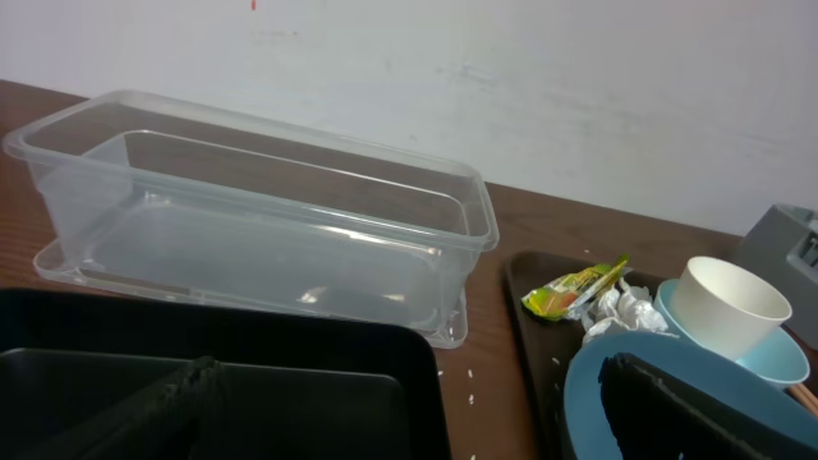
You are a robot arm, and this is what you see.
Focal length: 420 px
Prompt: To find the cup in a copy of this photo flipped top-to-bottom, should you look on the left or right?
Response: right

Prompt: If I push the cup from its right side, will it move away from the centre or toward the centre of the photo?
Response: toward the centre

